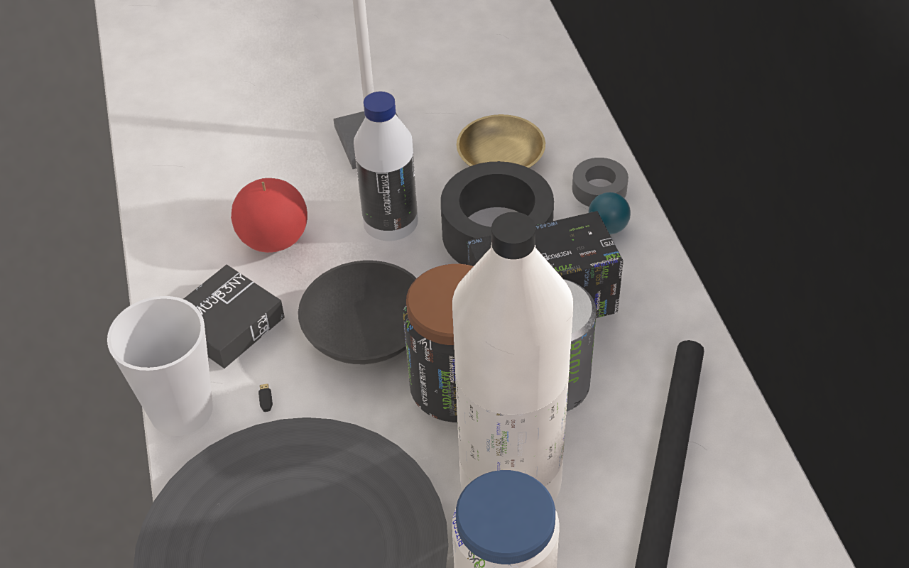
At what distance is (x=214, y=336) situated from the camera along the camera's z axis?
1152mm

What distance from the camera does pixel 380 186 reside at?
120.8 centimetres

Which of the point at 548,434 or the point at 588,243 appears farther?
the point at 588,243

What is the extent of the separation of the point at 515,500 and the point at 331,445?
0.720 feet

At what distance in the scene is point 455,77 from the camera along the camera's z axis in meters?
1.437

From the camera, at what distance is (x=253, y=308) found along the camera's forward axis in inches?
46.20

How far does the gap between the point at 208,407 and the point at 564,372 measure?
35.9 centimetres

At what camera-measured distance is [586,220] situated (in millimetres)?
1171

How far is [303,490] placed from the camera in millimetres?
1064

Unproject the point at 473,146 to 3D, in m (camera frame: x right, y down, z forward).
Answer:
(0.021, -0.150, 1.348)

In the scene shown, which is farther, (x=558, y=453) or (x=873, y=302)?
(x=873, y=302)

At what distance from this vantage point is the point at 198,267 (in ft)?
4.096

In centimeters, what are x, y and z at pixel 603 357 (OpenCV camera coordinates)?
(14.0, 6.9, 115.7)

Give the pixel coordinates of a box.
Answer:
(233,313)

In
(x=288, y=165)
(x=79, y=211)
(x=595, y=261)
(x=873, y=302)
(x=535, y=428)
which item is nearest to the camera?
(x=535, y=428)

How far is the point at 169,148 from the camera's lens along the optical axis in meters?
1.370

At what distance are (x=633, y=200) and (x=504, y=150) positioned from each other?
0.505 ft

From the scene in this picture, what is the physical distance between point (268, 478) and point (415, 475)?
130 mm
